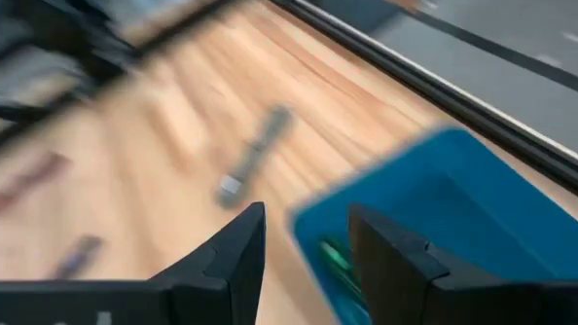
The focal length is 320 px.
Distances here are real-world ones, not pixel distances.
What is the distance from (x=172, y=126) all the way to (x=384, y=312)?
19.63 inches

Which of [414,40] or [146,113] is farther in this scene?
[414,40]

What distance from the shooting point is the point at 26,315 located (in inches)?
1.39

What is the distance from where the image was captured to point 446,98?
0.392m

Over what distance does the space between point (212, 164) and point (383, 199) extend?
0.776ft

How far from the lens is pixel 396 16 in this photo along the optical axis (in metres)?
1.926

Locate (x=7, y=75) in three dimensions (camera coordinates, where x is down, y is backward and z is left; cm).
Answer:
(-23.2, -81.3, 75.2)

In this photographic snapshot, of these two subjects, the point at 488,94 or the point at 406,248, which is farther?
the point at 488,94

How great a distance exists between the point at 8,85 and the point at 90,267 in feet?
2.247

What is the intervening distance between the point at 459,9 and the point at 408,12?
0.912 ft

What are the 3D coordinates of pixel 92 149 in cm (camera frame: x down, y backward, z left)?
(-2.3, -54.1, 34.4)

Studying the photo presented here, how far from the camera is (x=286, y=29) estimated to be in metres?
0.585

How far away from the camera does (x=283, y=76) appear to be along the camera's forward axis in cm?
51.2

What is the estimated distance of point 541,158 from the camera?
0.322 m

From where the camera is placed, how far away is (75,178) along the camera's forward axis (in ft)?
1.674

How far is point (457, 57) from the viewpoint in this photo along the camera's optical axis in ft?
5.288

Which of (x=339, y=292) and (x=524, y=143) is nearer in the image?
(x=339, y=292)
